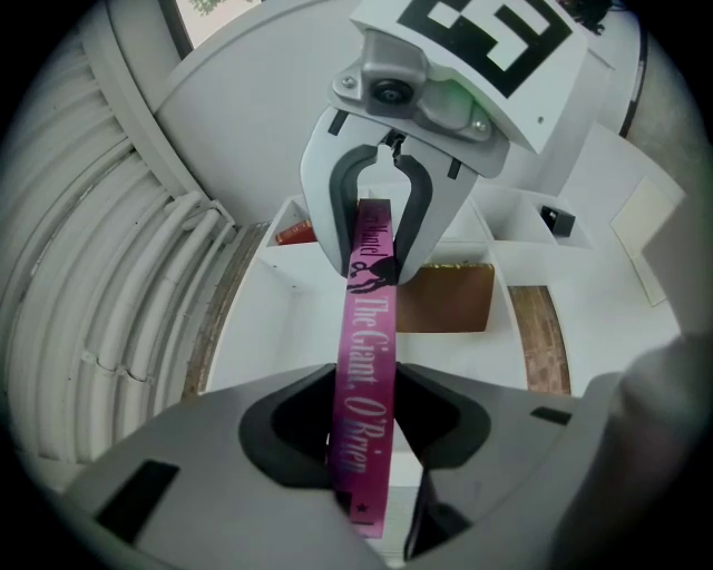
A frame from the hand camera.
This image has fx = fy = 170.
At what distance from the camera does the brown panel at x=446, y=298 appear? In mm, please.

346 millimetres.

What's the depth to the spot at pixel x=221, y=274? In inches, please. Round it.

37 inches.

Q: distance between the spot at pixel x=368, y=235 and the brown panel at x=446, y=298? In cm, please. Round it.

30 centimetres.

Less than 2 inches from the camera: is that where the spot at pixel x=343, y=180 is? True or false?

False.

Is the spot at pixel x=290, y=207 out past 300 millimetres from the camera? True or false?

True.

